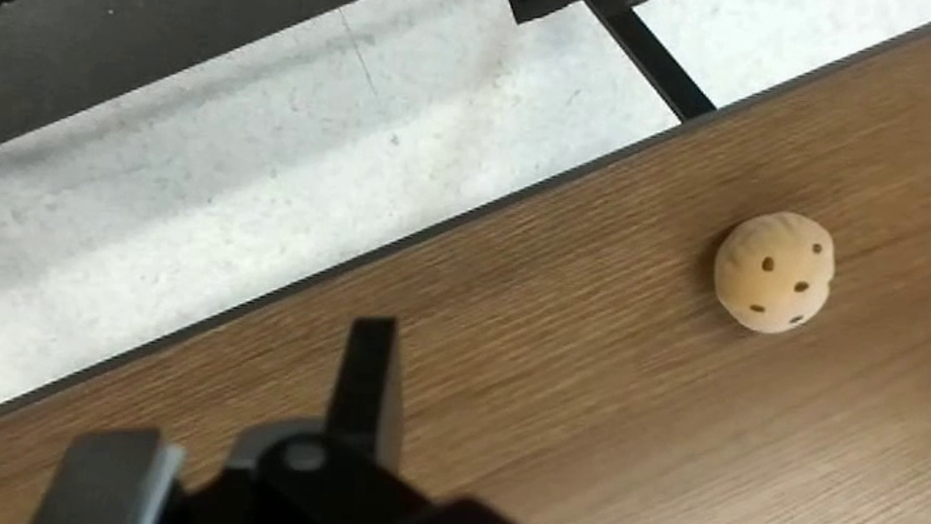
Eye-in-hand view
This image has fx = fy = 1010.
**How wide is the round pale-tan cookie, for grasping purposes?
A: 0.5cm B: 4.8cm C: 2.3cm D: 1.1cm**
B

